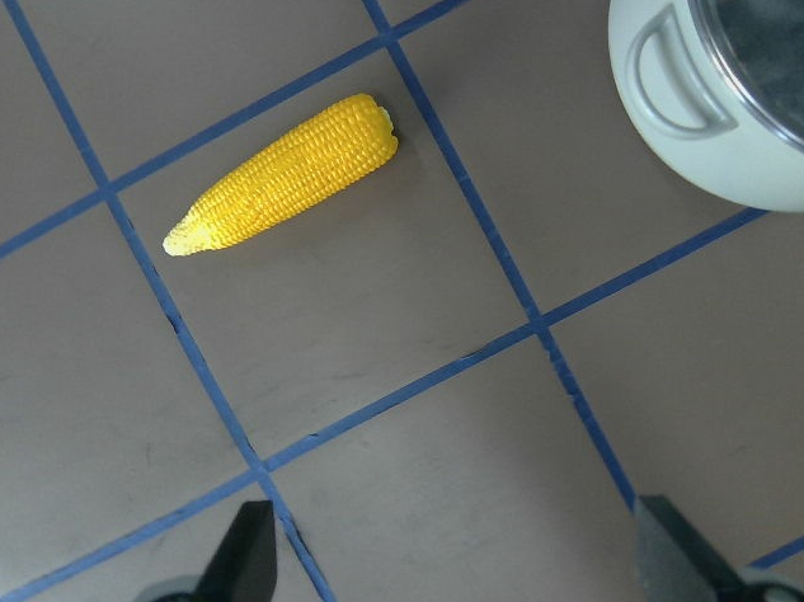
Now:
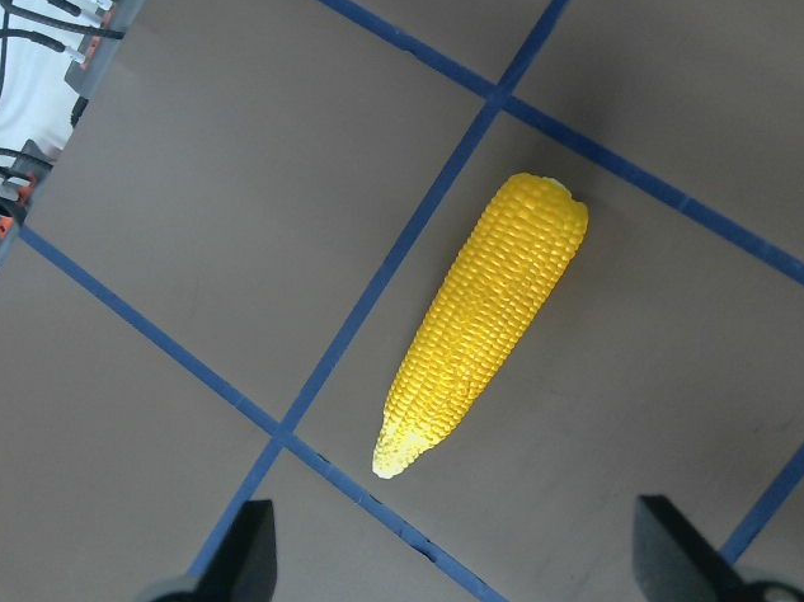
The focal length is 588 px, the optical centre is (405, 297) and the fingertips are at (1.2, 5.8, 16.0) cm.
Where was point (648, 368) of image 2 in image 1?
[384, 272]
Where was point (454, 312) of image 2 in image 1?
[272, 160]
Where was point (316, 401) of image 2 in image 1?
[146, 180]
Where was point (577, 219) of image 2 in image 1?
[384, 144]
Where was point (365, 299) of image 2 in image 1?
[218, 126]
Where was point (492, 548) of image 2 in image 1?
[222, 341]
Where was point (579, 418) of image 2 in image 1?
[324, 282]
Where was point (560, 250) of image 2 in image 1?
[363, 159]
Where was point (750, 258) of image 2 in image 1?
[481, 234]
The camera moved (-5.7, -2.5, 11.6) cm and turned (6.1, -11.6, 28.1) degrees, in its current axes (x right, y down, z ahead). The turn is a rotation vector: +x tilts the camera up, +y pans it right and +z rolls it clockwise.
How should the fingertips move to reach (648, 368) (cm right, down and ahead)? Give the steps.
Match in image 1: (384, 272)
Lens distortion: small
Without the rotation = (384, 272) rotated by (-6.1, 11.6, -28.1) degrees = (505, 316)
Disparity in x = 505 − 648 = -143 px
Pixels from centre = 505 − 405 = 100 px
Depth = (focal length × move right − pixels from centre × move ahead) / disparity = (588 × (-5.7) − 100 × 11.6) / (-143) = (-3351.6 − 1160) / (-143) = -4511.6 / (-143) = 31.5 cm
Right of the camera = (x − centre x) × depth / focal length = (648 − 405) × 31.5 / 588 = 13.0 cm
Down from the camera = (y − centre y) × depth / focal length = (368 − 297) × 31.5 / 588 = 3.8 cm
Offset = (right, down, depth) − fingertips = (13.0, 3.8, 31.5) − (1.2, 5.8, 16.0) = (11.8, -2.0, 15.5) cm
Between the fingers? no
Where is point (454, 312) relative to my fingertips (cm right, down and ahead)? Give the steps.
Match in image 1: (272, 160)
Lens distortion: small
Without the rotation = (272, 160) rotated by (-6.1, 11.6, -28.1) degrees = (358, 273)
Disparity in x = 358 − 454 = -96 px
Pixels from centre = 358 − 405 = -47 px
Depth = (focal length × move right − pixels from centre × move ahead) / disparity = (588 × (-5.7) − (-47) × 11.6) / (-96) = (-3351.6 − (-545.2)) / (-96) = -2806.4 / (-96) = 29.2 cm
Right of the camera = (x − centre x) × depth / focal length = (454 − 405) × 29.2 / 588 = 2.4 cm
Down from the camera = (y − centre y) × depth / focal length = (312 − 297) × 29.2 / 588 = 0.7 cm
Offset = (right, down, depth) − fingertips = (2.4, 0.7, 29.2) − (1.2, 5.8, 16.0) = (1.2, -5.1, 13.2) cm
Between the fingers? no
